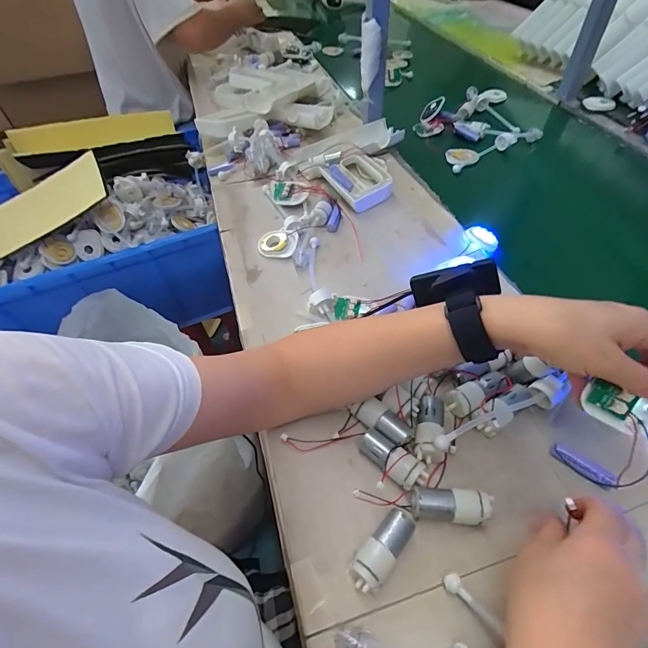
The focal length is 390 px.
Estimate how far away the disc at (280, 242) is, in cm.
54.8
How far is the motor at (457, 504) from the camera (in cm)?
32.2
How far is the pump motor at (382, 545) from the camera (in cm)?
30.4
